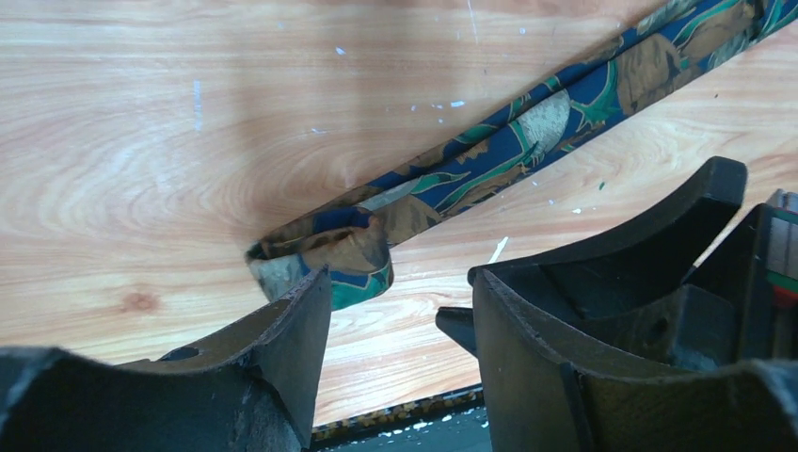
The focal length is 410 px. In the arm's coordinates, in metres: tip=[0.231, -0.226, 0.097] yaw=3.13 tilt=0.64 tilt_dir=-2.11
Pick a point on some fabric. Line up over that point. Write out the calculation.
Fabric: pixel (694, 33)
Spot straight below the gripper: (368, 235)
Error right in the picture: about 0.219 m
Error up in the picture: about 0.099 m
Picture right, in the arm's axes = (cos(yaw), sin(yaw)) = (cos(3.13), sin(3.13)) = (-1.000, 0.012)
Picture up, in the arm's axes = (-sin(yaw), cos(yaw)) = (-0.012, -1.000)
Move = error right * picture right + error up * picture up = 0.219 * (-1.000, 0.012) + 0.099 * (-0.012, -1.000) = (-0.220, -0.096) m
New position = tip + move = (0.231, -0.226) + (-0.220, -0.096) = (0.011, -0.322) m
Length of the move = sqrt((-0.220)^2 + (-0.096)^2) = 0.240 m
Lined up to begin with (within 0.02 m)? 0.240 >= 0.02, so no
